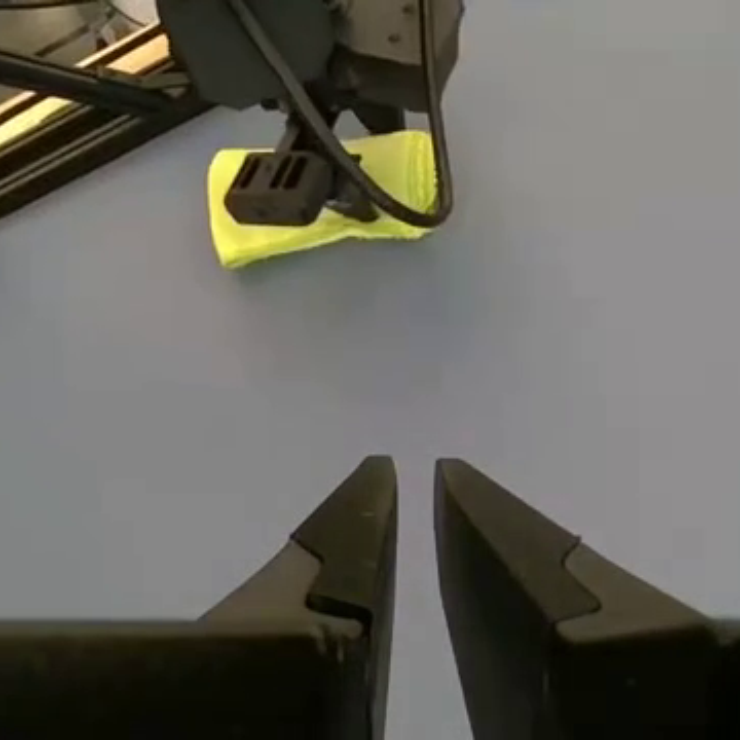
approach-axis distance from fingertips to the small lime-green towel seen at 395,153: 0.331 m
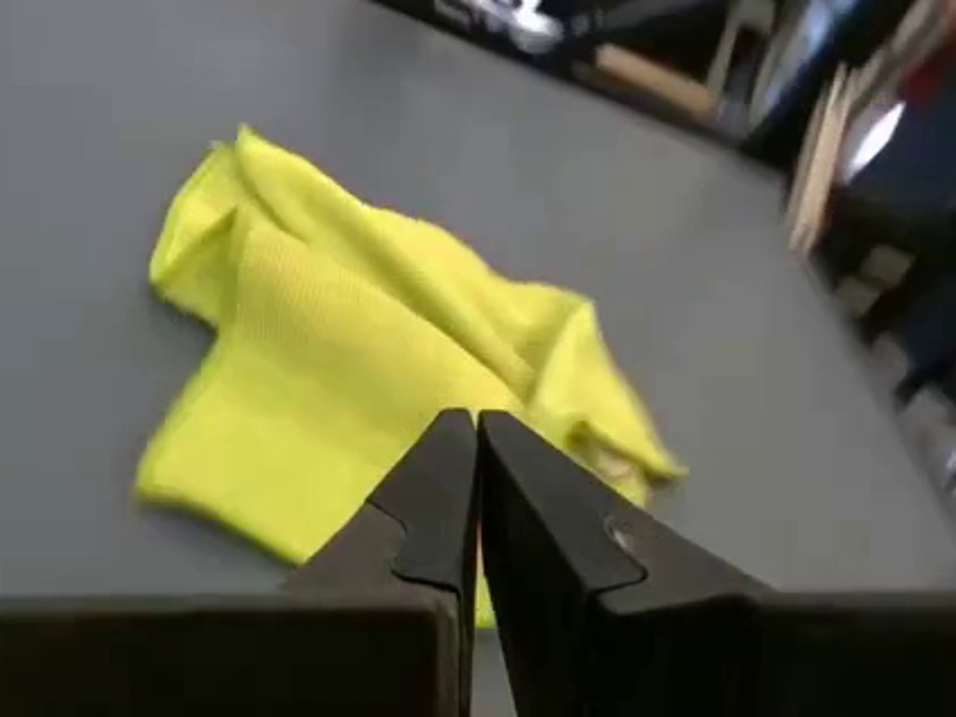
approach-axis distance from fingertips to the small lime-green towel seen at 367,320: 0.142 m
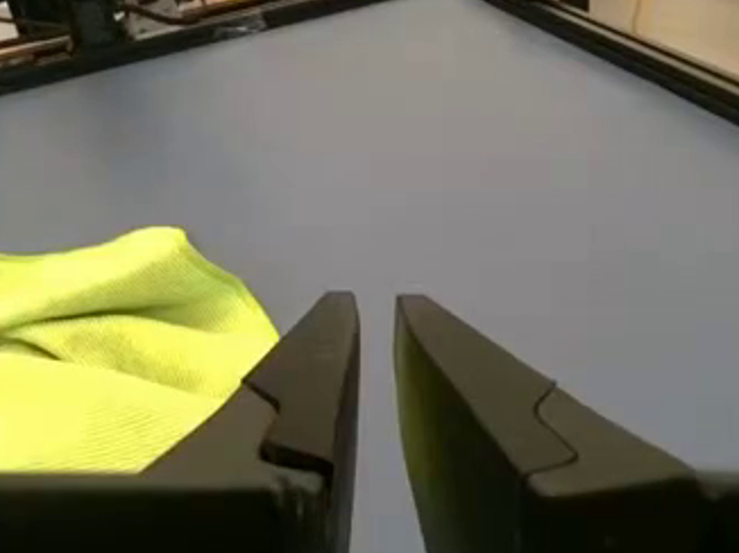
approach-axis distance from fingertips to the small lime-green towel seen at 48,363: 0.167 m
